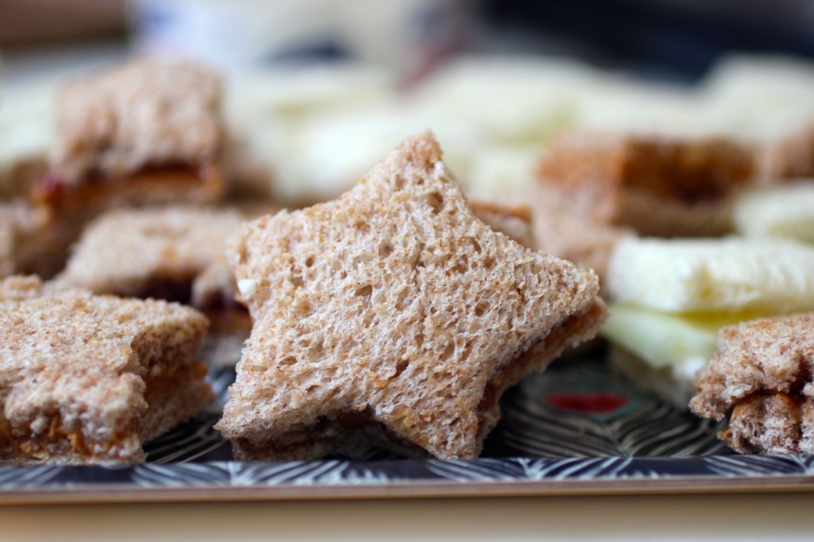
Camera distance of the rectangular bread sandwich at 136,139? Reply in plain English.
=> 10.3 in, roughly.
